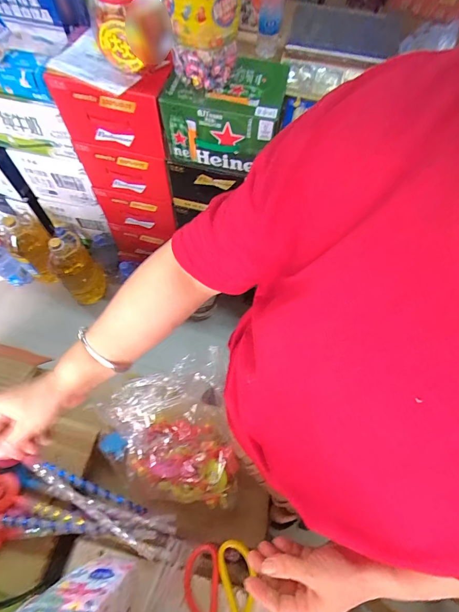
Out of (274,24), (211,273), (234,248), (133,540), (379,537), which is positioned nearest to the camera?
(379,537)

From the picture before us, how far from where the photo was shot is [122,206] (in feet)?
3.740

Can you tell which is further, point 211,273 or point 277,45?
point 277,45

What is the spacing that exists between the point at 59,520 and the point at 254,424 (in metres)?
0.371

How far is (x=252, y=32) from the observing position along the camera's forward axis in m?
1.103

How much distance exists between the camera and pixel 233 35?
70.9cm

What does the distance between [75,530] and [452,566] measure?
1.650 feet

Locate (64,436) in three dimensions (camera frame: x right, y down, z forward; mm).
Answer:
(-292, 232, 601)

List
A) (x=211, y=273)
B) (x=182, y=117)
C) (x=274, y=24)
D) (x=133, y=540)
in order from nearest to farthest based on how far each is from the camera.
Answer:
(x=211, y=273) < (x=133, y=540) < (x=182, y=117) < (x=274, y=24)

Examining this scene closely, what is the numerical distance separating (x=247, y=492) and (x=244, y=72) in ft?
3.036

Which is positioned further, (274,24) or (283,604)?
(274,24)

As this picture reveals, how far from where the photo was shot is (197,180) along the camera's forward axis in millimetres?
944

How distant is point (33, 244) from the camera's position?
139.6 cm

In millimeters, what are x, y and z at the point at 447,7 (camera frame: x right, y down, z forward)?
(1020, -1396, 1555)

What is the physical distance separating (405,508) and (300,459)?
10.3cm

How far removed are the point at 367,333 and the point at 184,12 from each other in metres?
0.735

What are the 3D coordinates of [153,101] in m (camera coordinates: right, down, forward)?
(-0.172, -0.467, 0.767)

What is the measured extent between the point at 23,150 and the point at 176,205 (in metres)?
0.573

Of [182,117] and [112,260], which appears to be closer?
[182,117]

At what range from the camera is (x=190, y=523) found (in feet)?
2.016

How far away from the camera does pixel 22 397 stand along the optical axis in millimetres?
388

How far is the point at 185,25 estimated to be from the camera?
664 millimetres

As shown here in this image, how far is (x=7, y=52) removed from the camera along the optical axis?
39.57 inches
